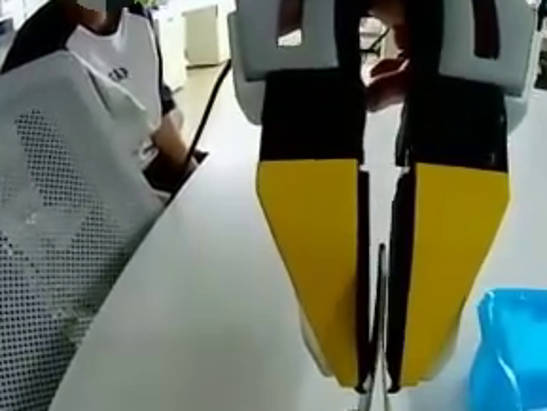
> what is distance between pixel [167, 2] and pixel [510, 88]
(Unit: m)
Looks like 4.385 metres.
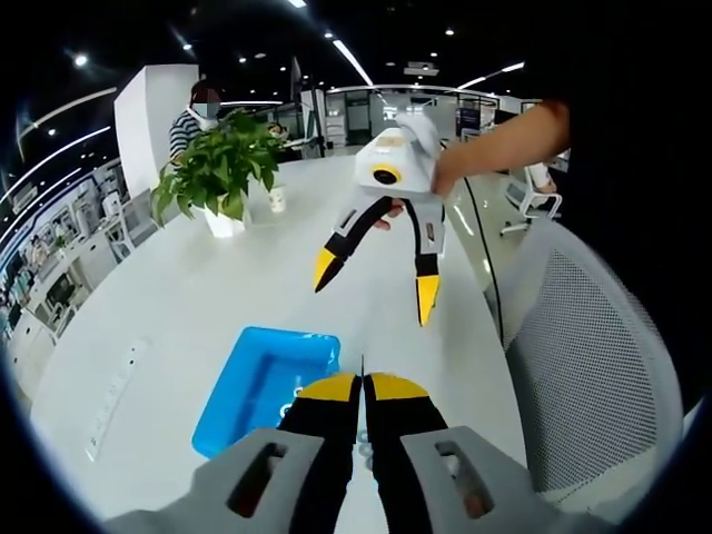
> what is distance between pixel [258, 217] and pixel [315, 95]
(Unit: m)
Looks like 1.431 metres.
